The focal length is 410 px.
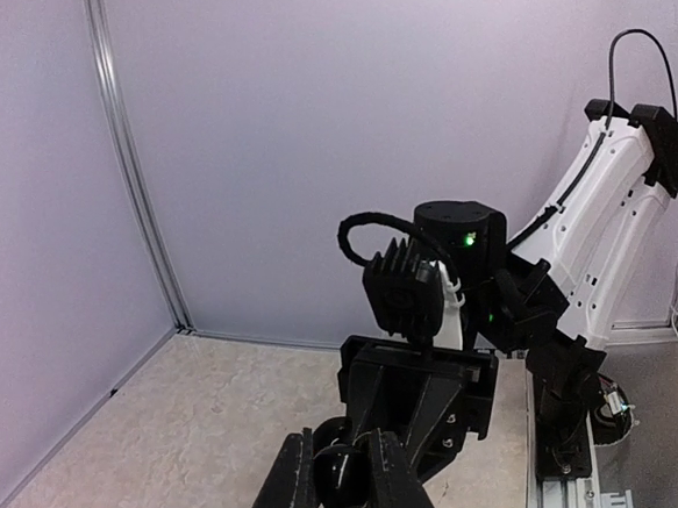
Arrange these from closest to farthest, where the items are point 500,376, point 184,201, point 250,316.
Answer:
point 500,376 < point 184,201 < point 250,316

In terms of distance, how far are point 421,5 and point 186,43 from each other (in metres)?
0.408

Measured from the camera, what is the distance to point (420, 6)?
0.497m

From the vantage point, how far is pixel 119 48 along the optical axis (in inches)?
26.41

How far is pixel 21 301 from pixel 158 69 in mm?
485

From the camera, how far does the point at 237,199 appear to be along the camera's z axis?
2.401 ft

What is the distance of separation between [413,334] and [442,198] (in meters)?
0.431

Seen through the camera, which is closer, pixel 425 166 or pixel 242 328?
pixel 425 166

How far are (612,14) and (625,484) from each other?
0.602 meters

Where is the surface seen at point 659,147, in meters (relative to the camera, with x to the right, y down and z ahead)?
(0.313, -0.102, 0.306)

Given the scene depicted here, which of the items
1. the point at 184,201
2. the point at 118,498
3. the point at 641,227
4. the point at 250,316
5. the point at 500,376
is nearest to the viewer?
the point at 641,227

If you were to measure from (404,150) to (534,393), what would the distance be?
407 mm

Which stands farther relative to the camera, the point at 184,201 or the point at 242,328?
the point at 242,328

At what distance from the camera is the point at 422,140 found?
0.583 meters

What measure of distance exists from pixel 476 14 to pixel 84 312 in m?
0.823

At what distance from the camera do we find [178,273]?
869mm

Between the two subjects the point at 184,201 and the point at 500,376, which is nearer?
the point at 500,376

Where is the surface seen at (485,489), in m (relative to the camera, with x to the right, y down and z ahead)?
(0.171, 0.275, 0.405)

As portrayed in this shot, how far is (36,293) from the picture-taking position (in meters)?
0.570

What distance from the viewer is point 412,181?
615mm

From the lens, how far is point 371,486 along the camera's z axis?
0.238ft

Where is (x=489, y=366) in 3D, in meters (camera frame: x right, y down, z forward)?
(0.088, 0.066, 0.225)

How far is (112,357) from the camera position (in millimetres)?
723
